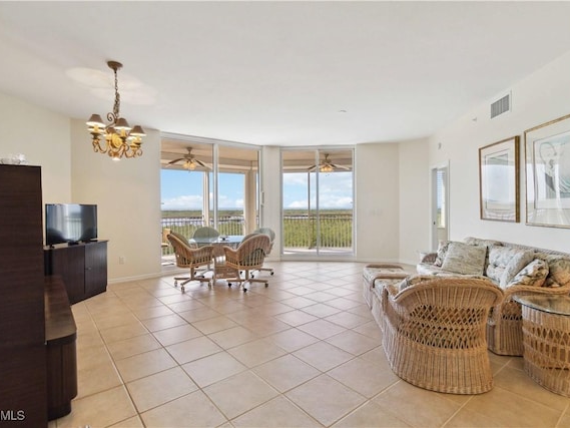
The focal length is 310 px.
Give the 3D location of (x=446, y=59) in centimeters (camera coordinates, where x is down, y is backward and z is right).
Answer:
(-154, -310, 161)

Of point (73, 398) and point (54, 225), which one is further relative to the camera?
point (54, 225)

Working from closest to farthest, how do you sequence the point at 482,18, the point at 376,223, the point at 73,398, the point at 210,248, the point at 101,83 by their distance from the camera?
the point at 73,398
the point at 482,18
the point at 101,83
the point at 210,248
the point at 376,223

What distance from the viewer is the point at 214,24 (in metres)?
2.42

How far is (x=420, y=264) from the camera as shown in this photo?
4.72 meters

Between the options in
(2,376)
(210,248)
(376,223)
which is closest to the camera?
(2,376)

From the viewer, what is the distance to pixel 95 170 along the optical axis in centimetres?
508

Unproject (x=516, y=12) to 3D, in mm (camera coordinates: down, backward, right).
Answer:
(-1524, -2365, 1748)

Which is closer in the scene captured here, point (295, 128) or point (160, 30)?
point (160, 30)

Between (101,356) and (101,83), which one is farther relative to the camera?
(101,83)

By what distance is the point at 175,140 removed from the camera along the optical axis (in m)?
6.24

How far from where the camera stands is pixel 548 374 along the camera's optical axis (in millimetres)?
2220

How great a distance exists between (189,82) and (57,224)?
8.73 feet

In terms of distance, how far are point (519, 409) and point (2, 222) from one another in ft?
10.8

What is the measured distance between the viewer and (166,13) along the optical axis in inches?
89.2

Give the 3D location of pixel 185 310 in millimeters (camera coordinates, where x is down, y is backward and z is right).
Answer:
(1246, -3917, -1290)

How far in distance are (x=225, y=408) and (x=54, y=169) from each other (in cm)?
448

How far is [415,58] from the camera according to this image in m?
3.06

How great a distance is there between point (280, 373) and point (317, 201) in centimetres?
554

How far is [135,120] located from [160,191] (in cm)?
139

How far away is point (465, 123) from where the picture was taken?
16.5 feet

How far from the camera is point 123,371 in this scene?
7.98 feet

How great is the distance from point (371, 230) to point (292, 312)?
4084mm
